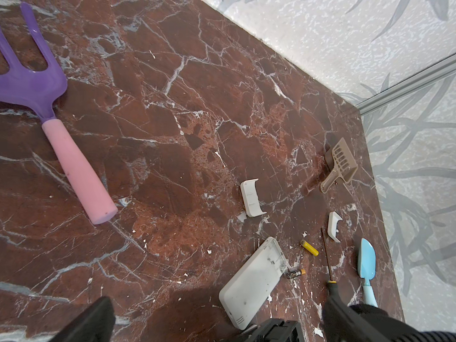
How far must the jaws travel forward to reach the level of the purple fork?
Approx. 6.3 inches

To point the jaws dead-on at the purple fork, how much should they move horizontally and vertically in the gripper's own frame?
7.1 inches to the left, then 3.1 inches up

